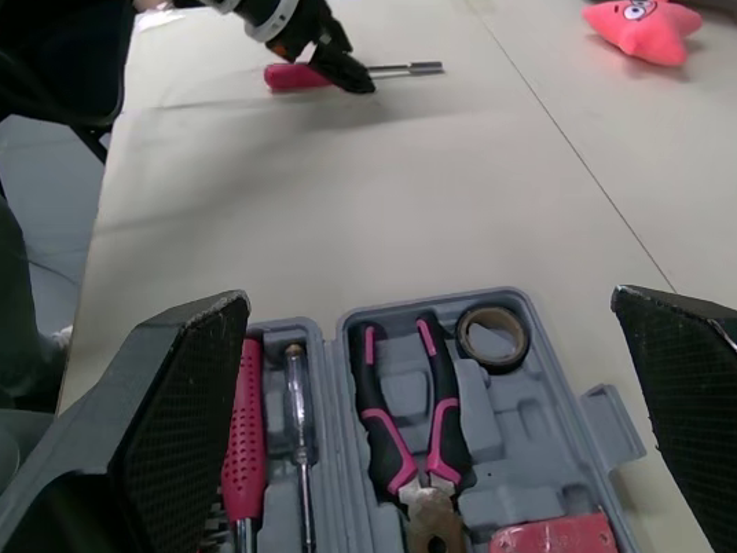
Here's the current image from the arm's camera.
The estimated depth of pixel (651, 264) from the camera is 36.2cm.
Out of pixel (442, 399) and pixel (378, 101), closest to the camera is pixel (442, 399).
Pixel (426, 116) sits 48.1cm from the camera.
